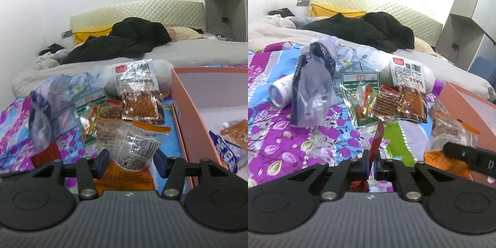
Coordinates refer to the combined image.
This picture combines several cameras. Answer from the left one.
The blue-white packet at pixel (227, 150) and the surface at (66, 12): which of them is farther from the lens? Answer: That's the surface at (66, 12).
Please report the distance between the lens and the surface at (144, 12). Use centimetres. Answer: Approximately 133.9 cm.
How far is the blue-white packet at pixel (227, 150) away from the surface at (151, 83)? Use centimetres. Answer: I get 25.0 cm.
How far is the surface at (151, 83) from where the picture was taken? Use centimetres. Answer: Maybe 35.3 cm.
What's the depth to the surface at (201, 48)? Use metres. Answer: The camera is 0.578 m from the surface at (201, 48).
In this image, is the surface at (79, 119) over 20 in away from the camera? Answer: No.
